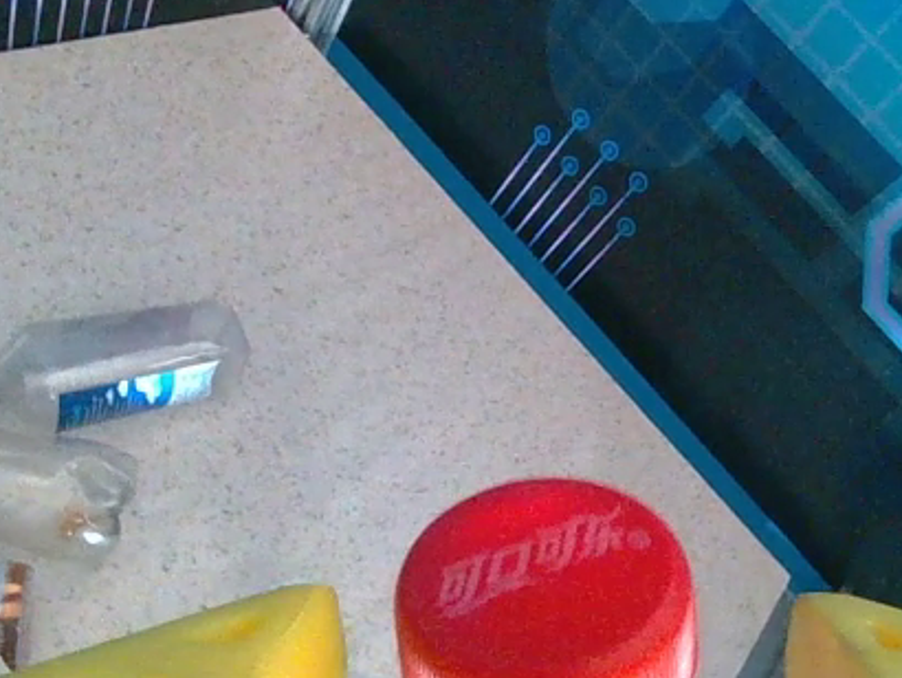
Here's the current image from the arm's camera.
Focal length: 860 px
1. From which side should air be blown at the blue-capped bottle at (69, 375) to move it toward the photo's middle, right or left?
left
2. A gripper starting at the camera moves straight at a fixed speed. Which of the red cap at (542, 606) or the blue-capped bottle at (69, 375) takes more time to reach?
the blue-capped bottle
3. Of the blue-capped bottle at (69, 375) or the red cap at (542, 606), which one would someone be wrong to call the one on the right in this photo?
the blue-capped bottle
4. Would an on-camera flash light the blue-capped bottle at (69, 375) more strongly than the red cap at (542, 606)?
no
